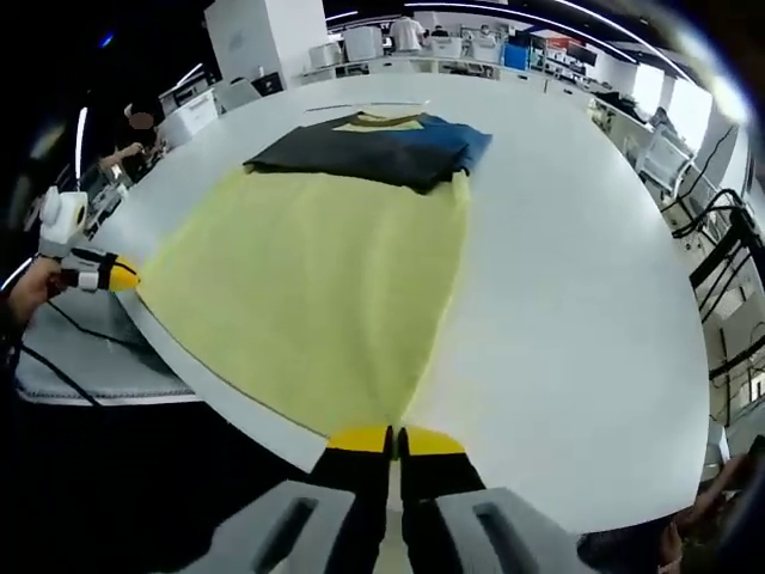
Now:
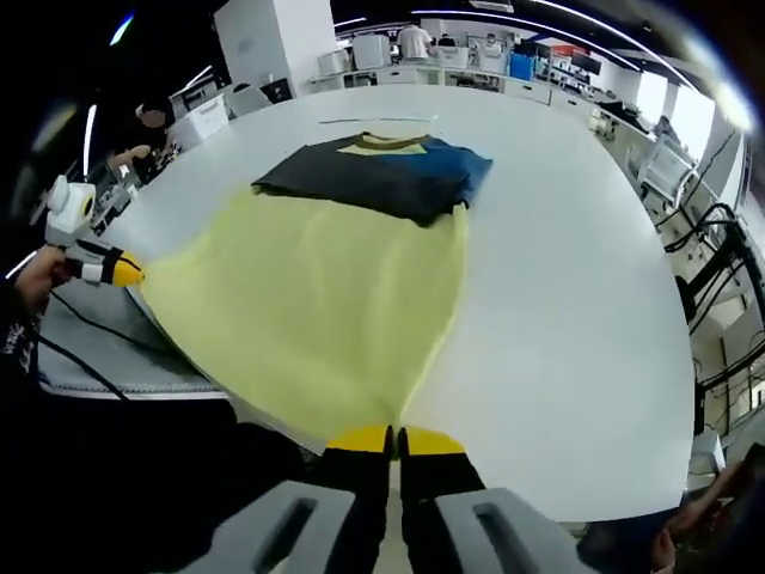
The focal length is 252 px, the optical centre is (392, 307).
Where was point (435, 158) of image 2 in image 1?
[432, 132]
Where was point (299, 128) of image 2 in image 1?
[290, 115]
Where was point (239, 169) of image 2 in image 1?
[229, 155]
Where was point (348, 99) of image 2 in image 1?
[340, 87]
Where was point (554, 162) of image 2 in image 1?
[554, 140]
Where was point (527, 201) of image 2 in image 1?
[532, 173]
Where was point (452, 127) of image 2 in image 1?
[447, 109]
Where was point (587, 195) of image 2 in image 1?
[591, 172]
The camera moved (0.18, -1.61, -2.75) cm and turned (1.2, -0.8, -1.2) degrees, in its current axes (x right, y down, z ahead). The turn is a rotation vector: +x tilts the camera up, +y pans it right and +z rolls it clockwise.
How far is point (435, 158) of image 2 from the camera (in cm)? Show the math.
In image 1: (432, 132)
Lens distortion: too large to triangulate
Depth ≈ 30.4 cm
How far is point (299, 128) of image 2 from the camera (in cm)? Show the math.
In image 1: (290, 115)
Lens distortion: too large to triangulate
Depth ≈ 50.1 cm
